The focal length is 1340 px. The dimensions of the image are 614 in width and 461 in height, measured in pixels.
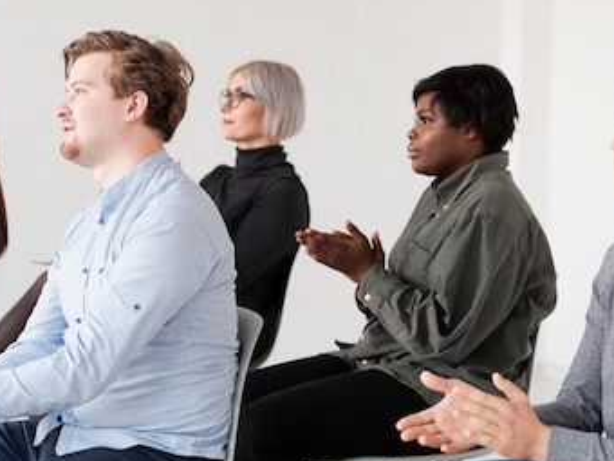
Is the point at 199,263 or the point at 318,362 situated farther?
the point at 318,362

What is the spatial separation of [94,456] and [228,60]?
4026 mm

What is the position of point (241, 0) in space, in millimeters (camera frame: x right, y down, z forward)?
(-290, -1007, 5905)

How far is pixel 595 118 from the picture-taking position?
19.3 ft

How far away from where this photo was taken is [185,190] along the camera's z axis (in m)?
2.09

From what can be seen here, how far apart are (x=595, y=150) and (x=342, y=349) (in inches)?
121

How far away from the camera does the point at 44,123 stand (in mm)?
5511

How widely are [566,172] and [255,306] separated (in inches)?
121

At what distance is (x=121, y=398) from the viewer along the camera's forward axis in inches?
80.5

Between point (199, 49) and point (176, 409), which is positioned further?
point (199, 49)

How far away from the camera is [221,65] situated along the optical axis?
5.87 metres

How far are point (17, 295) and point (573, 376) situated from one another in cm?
393

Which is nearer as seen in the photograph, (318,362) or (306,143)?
(318,362)

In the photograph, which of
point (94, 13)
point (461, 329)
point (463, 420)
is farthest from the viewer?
point (94, 13)

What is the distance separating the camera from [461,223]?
265 cm

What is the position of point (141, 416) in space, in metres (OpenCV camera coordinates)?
(-0.25, 0.28, 2.04)

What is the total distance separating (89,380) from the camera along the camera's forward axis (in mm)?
1946

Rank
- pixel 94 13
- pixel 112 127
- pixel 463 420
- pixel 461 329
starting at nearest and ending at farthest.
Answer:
pixel 463 420 → pixel 112 127 → pixel 461 329 → pixel 94 13

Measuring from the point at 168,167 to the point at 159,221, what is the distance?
16 centimetres

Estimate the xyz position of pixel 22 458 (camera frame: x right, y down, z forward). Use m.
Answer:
(-0.46, 0.37, 2.16)

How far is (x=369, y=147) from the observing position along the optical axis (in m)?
6.22

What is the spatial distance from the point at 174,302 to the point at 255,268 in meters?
1.32

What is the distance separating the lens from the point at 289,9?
601cm
